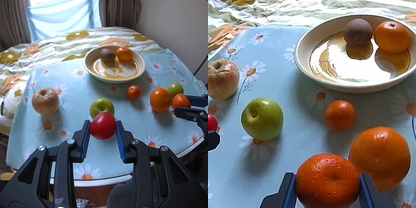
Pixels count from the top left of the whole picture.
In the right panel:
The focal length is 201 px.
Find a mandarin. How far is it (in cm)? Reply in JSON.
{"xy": [327, 183], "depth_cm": 10.5}
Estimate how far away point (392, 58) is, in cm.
28.7
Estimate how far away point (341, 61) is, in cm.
30.2
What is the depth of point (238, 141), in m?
0.26
